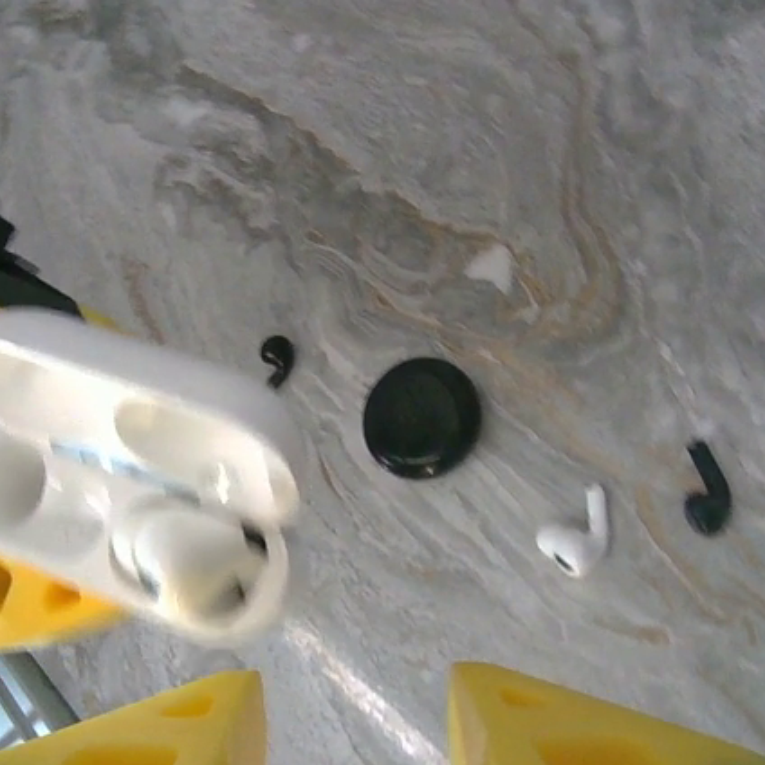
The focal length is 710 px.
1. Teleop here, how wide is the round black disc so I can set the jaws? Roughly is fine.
Probably around 48 mm.
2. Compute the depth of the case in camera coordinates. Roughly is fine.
Somewhere near 111 mm.
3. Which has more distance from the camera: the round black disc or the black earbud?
Looks like the round black disc.
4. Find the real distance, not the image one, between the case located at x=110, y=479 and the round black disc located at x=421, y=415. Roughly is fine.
approx 176 mm
